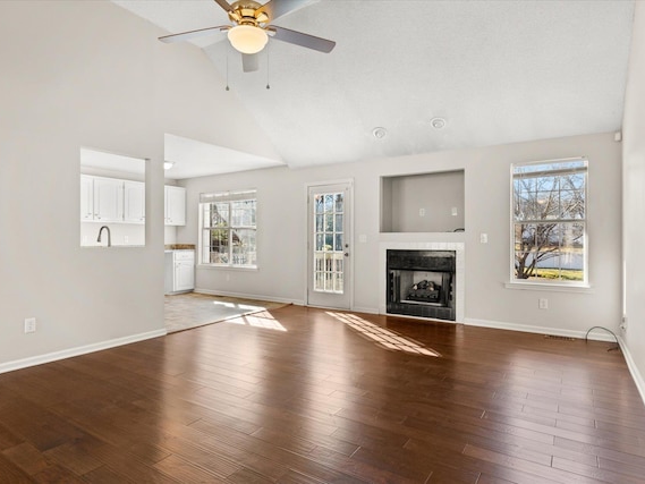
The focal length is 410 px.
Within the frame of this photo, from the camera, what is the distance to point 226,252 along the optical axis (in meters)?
8.16

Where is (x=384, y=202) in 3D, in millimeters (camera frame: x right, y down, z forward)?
(957, -612, 6316)

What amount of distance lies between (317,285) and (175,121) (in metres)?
3.38

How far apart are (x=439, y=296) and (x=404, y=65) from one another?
3143 mm

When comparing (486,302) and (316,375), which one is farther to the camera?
(486,302)

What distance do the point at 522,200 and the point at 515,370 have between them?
7.90ft

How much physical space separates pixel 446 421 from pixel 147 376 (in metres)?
2.35

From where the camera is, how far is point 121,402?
9.16 ft

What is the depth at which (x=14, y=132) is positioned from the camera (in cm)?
350

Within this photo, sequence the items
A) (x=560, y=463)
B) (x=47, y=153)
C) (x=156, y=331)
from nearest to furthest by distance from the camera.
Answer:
(x=560, y=463), (x=47, y=153), (x=156, y=331)

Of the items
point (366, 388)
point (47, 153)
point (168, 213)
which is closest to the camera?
point (366, 388)

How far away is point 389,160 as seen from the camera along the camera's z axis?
6122 millimetres

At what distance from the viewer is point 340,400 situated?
2875 mm

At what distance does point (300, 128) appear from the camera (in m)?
5.92

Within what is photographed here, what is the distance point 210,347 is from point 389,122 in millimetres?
3565

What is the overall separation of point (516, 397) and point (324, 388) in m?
1.39

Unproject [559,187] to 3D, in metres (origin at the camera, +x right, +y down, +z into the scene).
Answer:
(2.84, -0.65, 4.98)

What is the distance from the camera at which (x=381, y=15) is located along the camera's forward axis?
3.99 m

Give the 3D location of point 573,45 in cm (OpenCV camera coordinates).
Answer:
(228, -179, 380)

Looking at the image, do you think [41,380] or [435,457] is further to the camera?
[41,380]

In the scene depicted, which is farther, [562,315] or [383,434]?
[562,315]

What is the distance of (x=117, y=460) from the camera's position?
206cm

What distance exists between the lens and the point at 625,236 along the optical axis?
4231 mm
